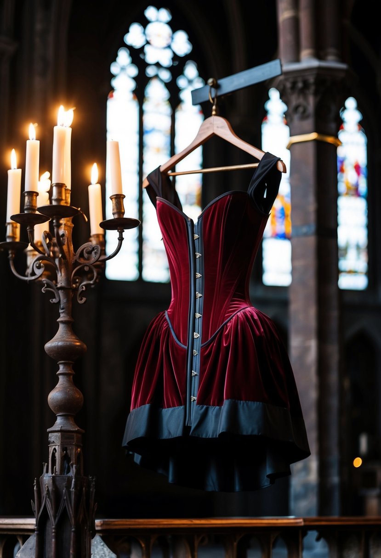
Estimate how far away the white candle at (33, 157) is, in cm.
353.9
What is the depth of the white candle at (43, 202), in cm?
478.9
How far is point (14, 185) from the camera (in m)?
4.039
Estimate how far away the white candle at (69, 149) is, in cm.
347.5
